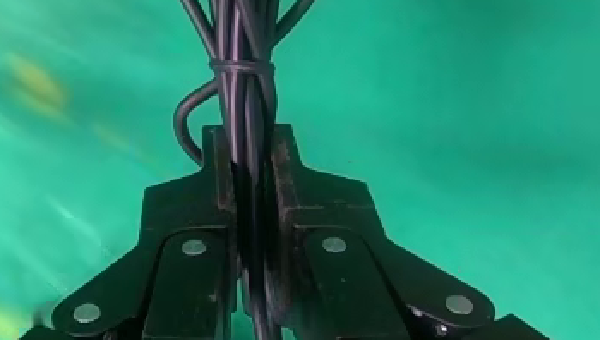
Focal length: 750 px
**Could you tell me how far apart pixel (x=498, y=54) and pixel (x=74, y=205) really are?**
Roughly 17.0 cm.

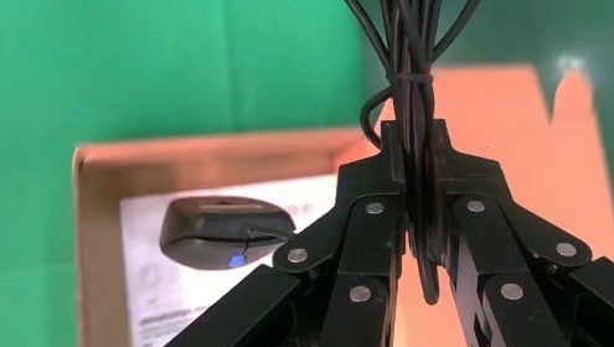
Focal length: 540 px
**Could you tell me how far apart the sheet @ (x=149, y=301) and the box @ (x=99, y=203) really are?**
Roughly 6.4 cm.

